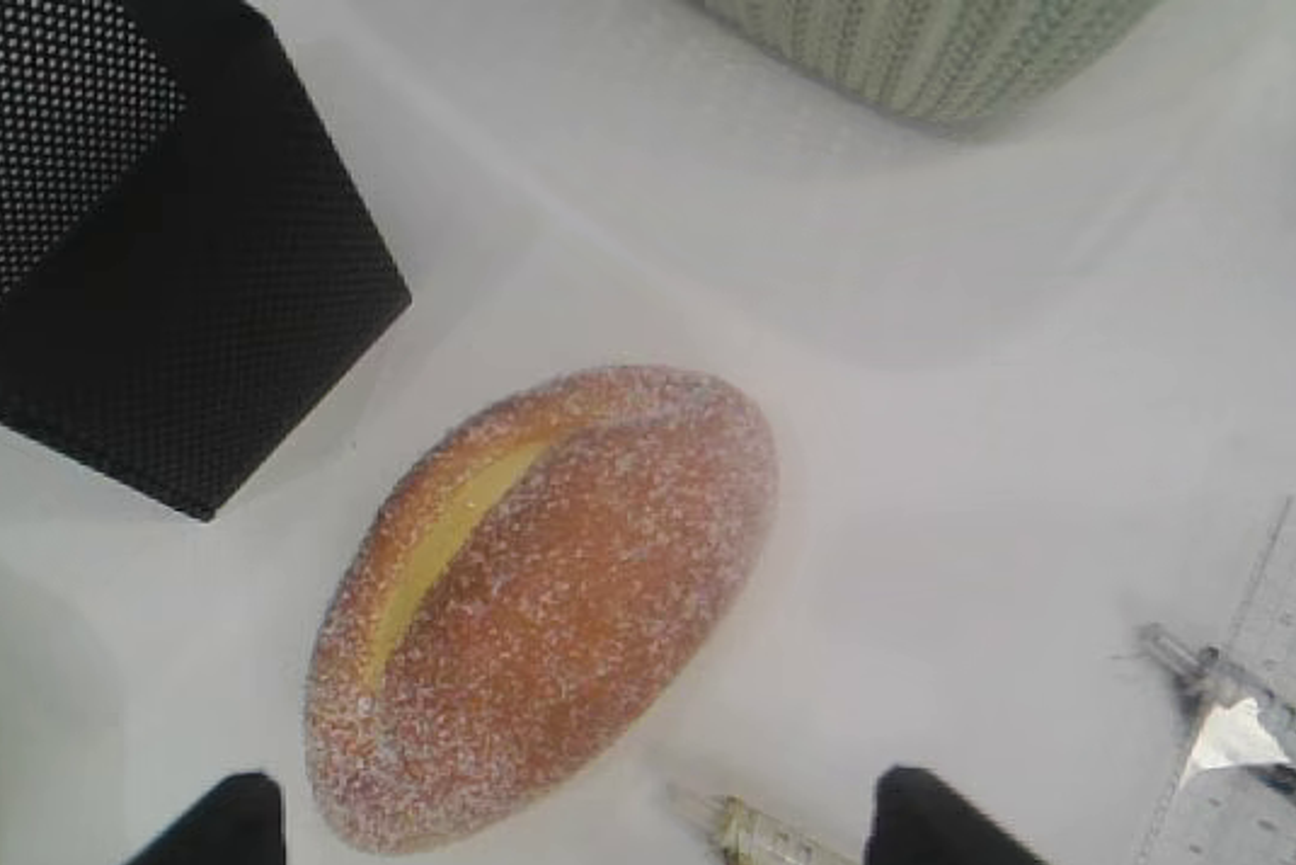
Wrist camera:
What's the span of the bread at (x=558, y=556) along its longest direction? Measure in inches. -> 4.4 inches
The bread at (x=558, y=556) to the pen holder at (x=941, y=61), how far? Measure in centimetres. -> 13.0 centimetres
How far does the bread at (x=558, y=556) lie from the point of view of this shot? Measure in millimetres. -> 199 millimetres
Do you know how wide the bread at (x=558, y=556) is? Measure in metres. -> 0.059 metres
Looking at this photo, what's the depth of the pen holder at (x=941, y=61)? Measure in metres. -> 0.238 metres
